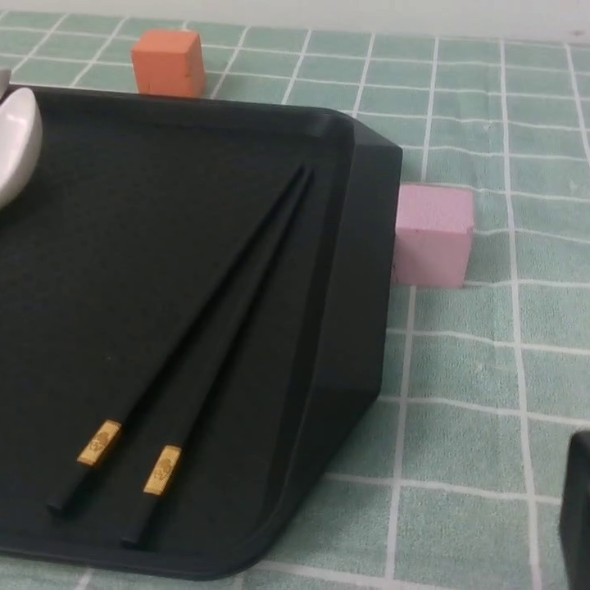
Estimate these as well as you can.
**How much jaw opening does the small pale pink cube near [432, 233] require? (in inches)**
1.3 in, roughly.

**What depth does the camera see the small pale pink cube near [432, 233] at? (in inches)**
The depth is 12.3 in.

